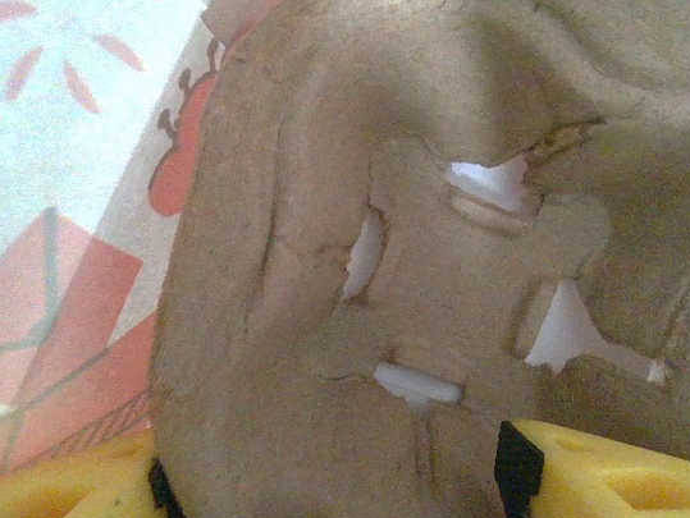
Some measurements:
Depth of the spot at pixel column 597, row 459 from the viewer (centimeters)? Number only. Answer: 7.3
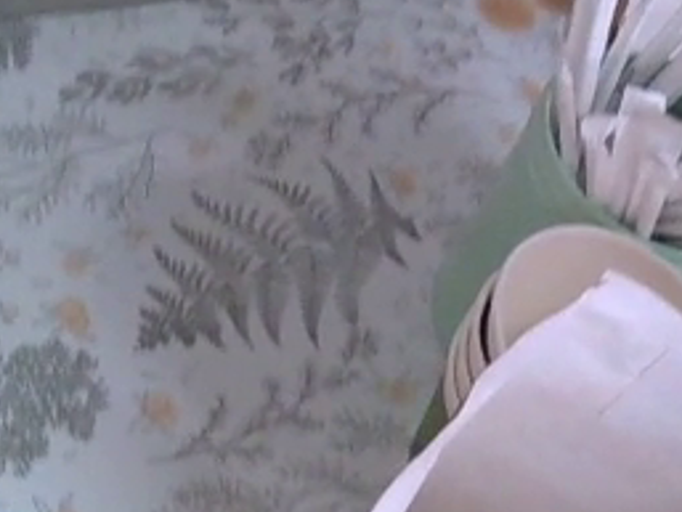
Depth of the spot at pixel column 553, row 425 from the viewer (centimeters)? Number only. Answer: 28.4
